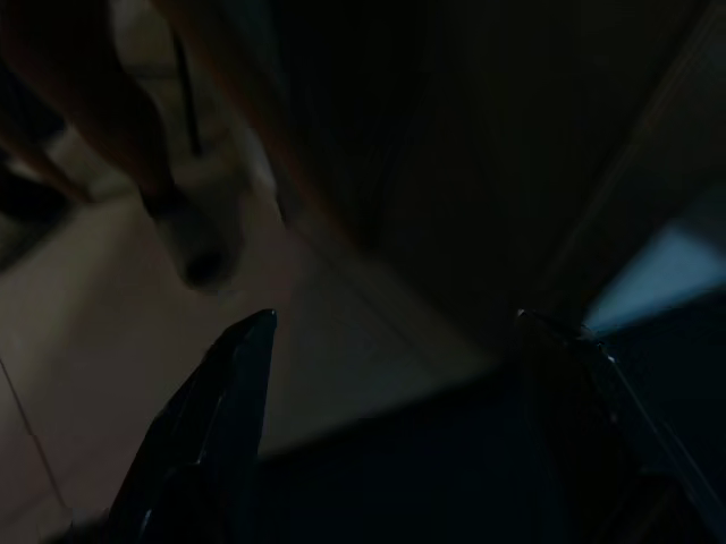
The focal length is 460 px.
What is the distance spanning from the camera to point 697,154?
1.032 feet

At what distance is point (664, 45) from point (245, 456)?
0.340m

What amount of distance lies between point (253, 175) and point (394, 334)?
476 millimetres

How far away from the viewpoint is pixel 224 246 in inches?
35.82

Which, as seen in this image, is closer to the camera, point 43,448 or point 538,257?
point 538,257

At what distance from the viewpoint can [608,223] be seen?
16.26 inches

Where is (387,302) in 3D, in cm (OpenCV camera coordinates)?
(3.2, 4.9, 84.2)

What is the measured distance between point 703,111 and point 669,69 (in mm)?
35

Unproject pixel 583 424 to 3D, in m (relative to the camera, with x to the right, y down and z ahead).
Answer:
(0.036, 0.025, 0.078)

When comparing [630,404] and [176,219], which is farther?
[176,219]

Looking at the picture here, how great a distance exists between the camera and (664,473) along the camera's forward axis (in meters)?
0.063

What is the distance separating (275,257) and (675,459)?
0.861m

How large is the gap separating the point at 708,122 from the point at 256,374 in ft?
1.107

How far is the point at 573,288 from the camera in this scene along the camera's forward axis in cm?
51.4

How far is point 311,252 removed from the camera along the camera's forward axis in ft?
2.938

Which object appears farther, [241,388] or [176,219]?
[176,219]

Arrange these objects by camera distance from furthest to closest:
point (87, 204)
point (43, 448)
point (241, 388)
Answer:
1. point (87, 204)
2. point (43, 448)
3. point (241, 388)

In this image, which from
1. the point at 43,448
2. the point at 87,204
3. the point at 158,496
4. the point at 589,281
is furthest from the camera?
the point at 87,204

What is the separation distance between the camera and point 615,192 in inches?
15.16

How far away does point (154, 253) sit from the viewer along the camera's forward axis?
35.87 inches

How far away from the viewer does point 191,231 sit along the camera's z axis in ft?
2.914

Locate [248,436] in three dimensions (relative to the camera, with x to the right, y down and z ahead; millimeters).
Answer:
(-22, 30, 84)

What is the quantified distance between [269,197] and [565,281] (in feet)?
2.128
